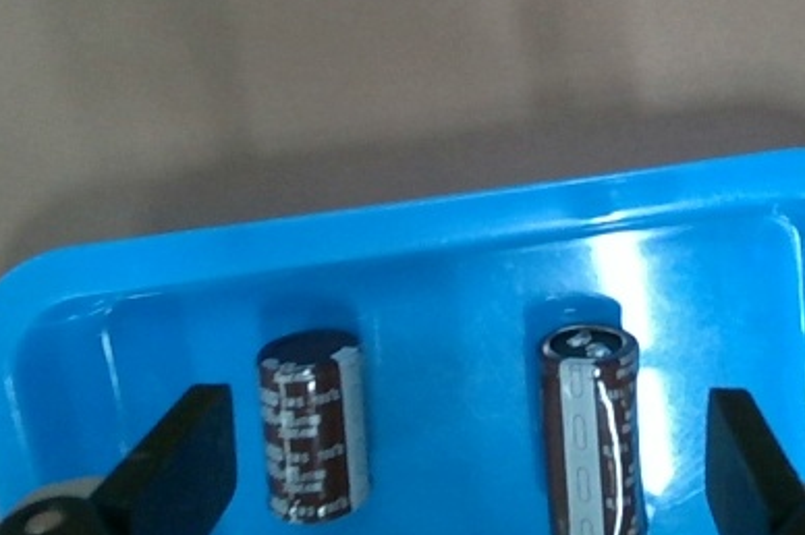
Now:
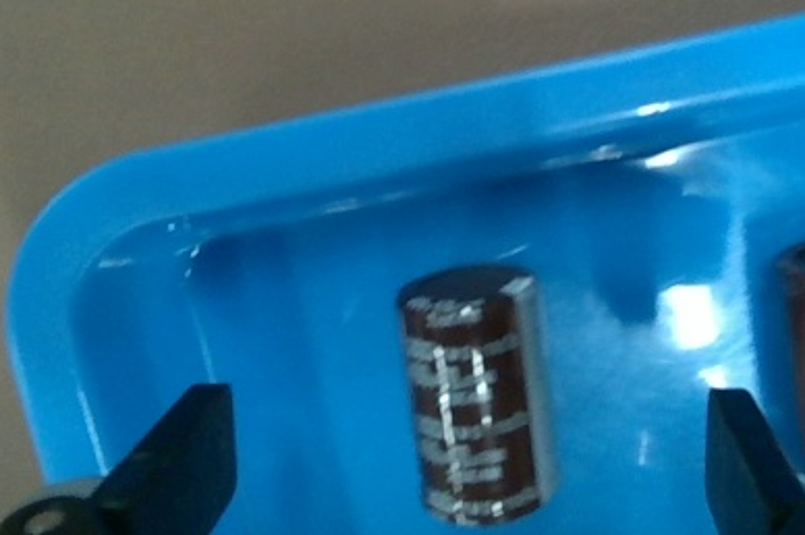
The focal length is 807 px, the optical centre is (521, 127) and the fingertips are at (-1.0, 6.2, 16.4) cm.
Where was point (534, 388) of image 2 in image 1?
[350, 428]
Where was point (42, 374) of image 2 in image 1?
out of view
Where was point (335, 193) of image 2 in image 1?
[215, 281]
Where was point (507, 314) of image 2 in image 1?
[333, 374]
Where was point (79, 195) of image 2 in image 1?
[25, 277]
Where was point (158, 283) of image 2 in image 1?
[80, 340]
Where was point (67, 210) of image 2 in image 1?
[15, 286]
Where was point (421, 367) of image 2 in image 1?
[269, 409]
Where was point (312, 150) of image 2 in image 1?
[195, 257]
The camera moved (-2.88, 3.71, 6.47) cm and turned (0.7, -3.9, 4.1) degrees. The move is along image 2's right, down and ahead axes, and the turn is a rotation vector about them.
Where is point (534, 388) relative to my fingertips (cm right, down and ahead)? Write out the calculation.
Same point in image 1: (350, 428)
Lens distortion: small
With the camera's turn undone = (350, 428) rotated by (-0.7, 3.9, -4.1) degrees = (428, 445)
Shift in x = 428 - 534 = -106 px
Pixels from centre = 428 - 521 = -93 px
Depth = (focal length * move right - pixels from centre * move ahead) / shift = (807 * (-2.88) - (-93) * 6.47) / (-106) = (-2324.16 - (-601.71)) / (-106) = -1722.45 / (-106) = 16.2 cm
Right of the camera = (x - centre x) * depth / focal length = (534 - 521) * 16.2 / 807 = 0.3 cm
Down from the camera = (y - centre y) * depth / focal length = (388 - 127) * 16.2 / 807 = 5.2 cm
Offset = (right, down, depth) - fingertips = (0.3, 5.2, 16.2) - (-1.0, 6.2, 16.4) = (1.3, -1.0, -0.2) cm
Between the fingers? yes
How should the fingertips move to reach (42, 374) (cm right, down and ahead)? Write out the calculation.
Same point in image 1: out of view, so can't triangulate
Depth by eye ~ 15.5 cm
Right of the camera = (x - centre x) * depth / focal length = (42 - 521) * 15.5 / 807 = -9.2 cm
Down from the camera = (y - centre y) * depth / focal length = (374 - 127) * 15.5 / 807 = 4.7 cm
Offset = (right, down, depth) - fingertips = (-9.2, 4.7, 15.5) - (-1.0, 6.2, 16.4) = (-8.2, -1.5, -0.9) cm
Between the fingers? no
